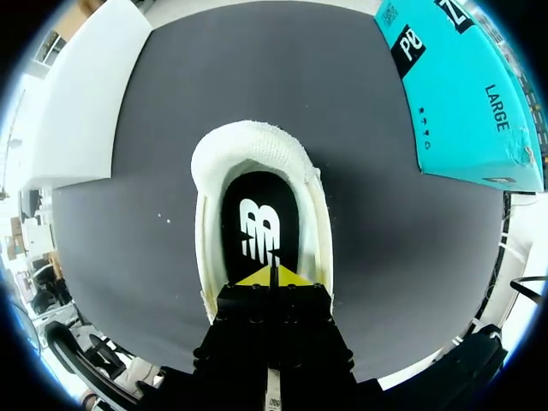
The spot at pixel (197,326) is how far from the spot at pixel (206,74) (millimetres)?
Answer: ~325mm
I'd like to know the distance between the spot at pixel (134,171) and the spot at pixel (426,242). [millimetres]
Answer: ~386mm
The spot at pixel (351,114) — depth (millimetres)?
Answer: ~166mm
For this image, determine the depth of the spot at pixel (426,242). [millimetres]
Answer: ~169mm
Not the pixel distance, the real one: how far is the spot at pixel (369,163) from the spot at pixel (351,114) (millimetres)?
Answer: ~56mm
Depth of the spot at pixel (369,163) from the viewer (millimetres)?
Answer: ~168mm
